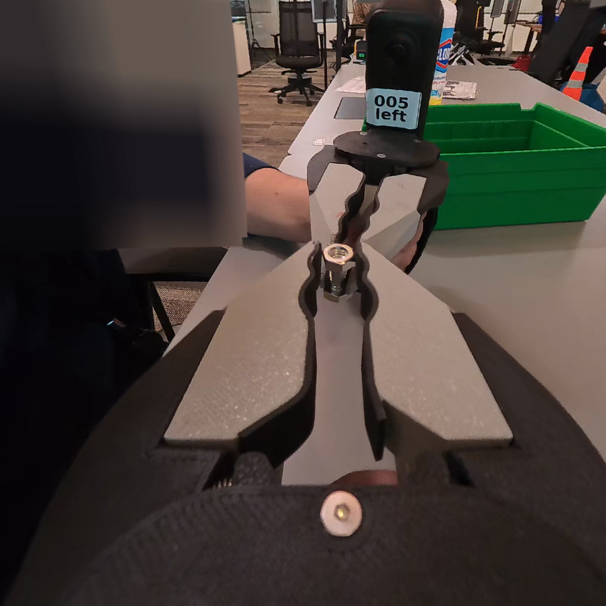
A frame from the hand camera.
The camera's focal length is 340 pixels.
The vector from the green bin seen at <519, 175> to the spot at pixel <479, 78> has a length of 1.160 metres.
The depth at the spot at pixel <287, 469> is 0.226 metres.
Checking the green bin seen at <519, 175> against the spot at pixel <479, 78>, the farther from the camera turns out to be the spot at pixel <479, 78>.
Looking at the spot at pixel <130, 346> and the spot at pixel <46, 376>, what sits nearer the lens is the spot at pixel <46, 376>.
The z-distance from the camera to the spot at pixel <2, 560> is 0.271 metres.
